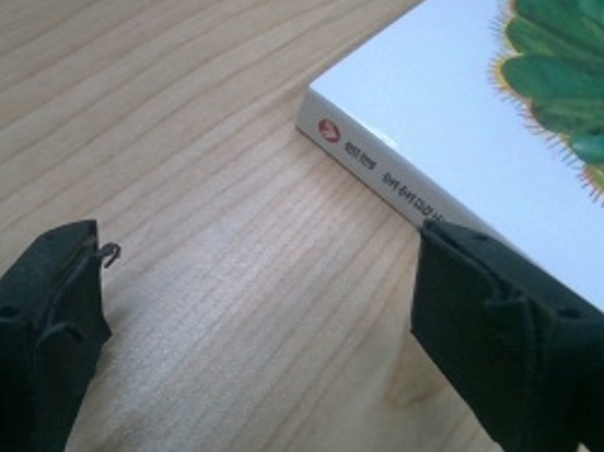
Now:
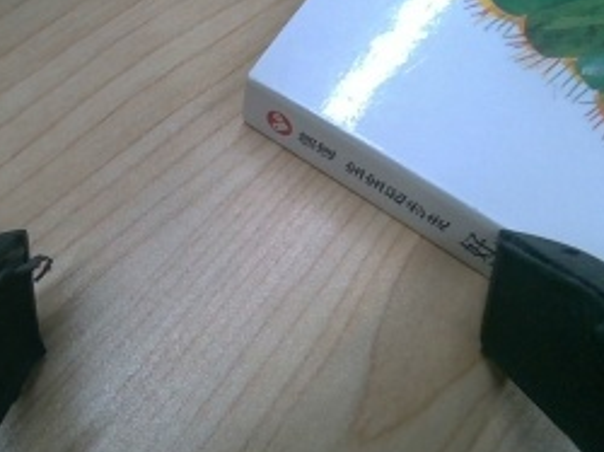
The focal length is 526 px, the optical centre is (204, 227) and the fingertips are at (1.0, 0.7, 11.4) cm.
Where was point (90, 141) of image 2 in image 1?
[157, 134]
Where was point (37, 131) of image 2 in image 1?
[108, 122]
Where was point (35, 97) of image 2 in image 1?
[105, 91]
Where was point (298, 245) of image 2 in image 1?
[341, 239]
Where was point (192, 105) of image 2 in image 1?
[248, 109]
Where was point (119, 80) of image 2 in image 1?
[182, 82]
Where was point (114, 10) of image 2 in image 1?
[176, 18]
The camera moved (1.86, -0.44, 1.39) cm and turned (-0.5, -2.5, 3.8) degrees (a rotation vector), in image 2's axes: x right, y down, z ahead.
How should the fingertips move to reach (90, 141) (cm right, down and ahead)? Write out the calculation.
In image 1: (157, 134)
Lens distortion: small
With the camera's turn undone = (157, 134) rotated by (0.5, 2.5, -3.8) degrees = (174, 132)
Disparity in x = 174 - 90 = 84 px
Pixels from centre = 174 - 204 = -30 px
Depth = (focal length × move right - pixels from centre × move ahead) / disparity = (526 × 1.86 - (-30) × 1.39) / 84 = (978.36 - (-41.7)) / 84 = 1020.06 / 84 = 12.1 cm
Right of the camera = (x - centre x) × depth / focal length = (90 - 204) × 12.1 / 526 = -2.6 cm
Down from the camera = (y - centre y) × depth / focal length = (141 - 227) × 12.1 / 526 = -2.0 cm
From the fingertips = (right, down, depth) - fingertips = (-2.6, -2.0, 12.1) - (1.0, 0.7, 11.4) = (-3.6, -2.7, 0.7) cm
Between the fingers? no
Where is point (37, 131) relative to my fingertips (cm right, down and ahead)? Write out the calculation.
In image 1: (108, 122)
Lens distortion: small
With the camera's turn undone = (108, 122) rotated by (0.5, 2.5, -3.8) degrees = (125, 124)
Disparity in x = 125 - 37 = 88 px
Pixels from centre = 125 - 204 = -79 px
Depth = (focal length × move right - pixels from centre × move ahead) / disparity = (526 × 1.86 - (-79) × 1.39) / 88 = (978.36 - (-109.81)) / 88 = 1088.17 / 88 = 12.4 cm
Right of the camera = (x - centre x) × depth / focal length = (37 - 204) × 12.4 / 526 = -3.9 cm
Down from the camera = (y - centre y) × depth / focal length = (131 - 227) × 12.4 / 526 = -2.3 cm
From the fingertips = (right, down, depth) - fingertips = (-3.9, -2.3, 12.4) - (1.0, 0.7, 11.4) = (-4.9, -3.0, 1.0) cm
Between the fingers? no
